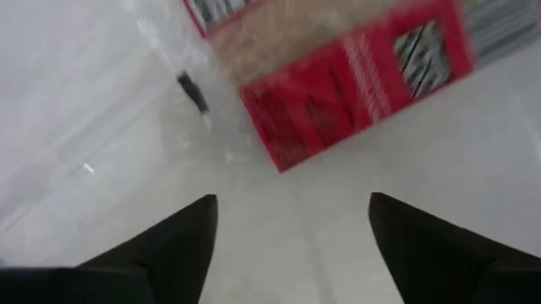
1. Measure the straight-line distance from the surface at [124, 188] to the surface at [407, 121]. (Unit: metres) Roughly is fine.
About 0.13m.
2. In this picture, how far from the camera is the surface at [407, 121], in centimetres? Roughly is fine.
13cm or so.
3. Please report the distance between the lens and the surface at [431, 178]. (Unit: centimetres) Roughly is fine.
Depth: 14cm.
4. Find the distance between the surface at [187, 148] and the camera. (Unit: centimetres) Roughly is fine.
About 13cm.
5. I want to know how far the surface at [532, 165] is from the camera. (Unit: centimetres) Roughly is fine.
Looks like 14cm.
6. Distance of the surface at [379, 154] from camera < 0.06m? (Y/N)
N
